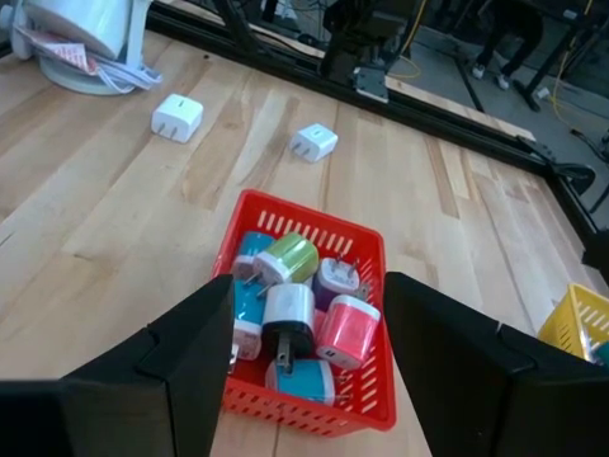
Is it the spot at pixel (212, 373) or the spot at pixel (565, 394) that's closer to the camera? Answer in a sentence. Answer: Pretty sure it's the spot at pixel (565, 394).
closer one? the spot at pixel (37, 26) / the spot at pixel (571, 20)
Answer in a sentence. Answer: Pretty sure it's the spot at pixel (37, 26).
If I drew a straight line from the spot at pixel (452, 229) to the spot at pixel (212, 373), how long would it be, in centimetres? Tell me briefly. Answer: Estimated: 43 cm.
